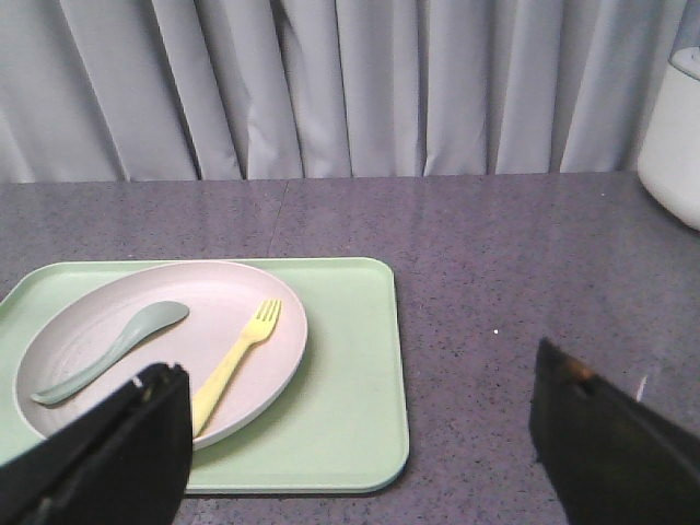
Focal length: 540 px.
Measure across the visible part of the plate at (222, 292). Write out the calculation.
Actual span ≈ 22.2 cm
Opposite edges: (32, 341), (299, 362)
Apparent span = √((299 - 32)² + (362 - 341)²) = 268 px
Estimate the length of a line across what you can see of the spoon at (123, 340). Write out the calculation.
Actual span ≈ 13.7 cm
Opposite edges: (36, 401), (177, 303)
Apparent span = √((177 - 36)² + (401 - 303)²) = 172 px
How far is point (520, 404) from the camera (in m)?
0.413
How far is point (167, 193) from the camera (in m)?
0.746
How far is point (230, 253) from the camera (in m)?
0.609
